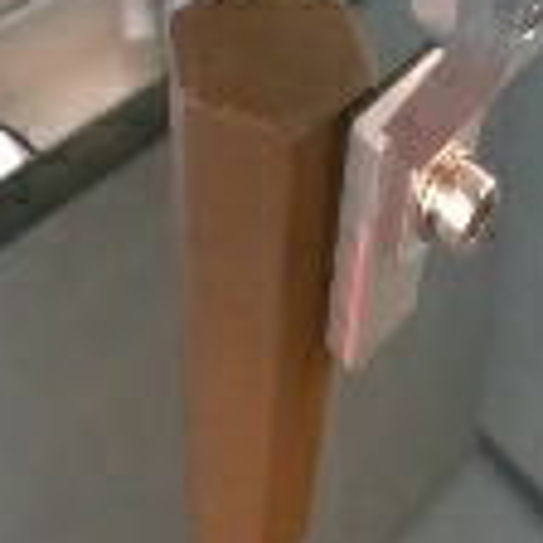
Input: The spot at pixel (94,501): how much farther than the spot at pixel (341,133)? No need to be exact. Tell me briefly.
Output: by 22 cm
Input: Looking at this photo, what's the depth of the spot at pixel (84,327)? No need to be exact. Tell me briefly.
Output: That's 34 cm.
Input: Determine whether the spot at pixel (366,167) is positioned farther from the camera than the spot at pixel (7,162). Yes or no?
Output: No
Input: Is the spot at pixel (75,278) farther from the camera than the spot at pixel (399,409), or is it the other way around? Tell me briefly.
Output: Farther: the spot at pixel (399,409)
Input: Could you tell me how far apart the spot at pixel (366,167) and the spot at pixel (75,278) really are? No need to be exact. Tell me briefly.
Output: Approximately 25 cm.
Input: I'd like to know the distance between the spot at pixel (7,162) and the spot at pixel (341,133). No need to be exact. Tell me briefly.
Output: It comes to 50 cm.
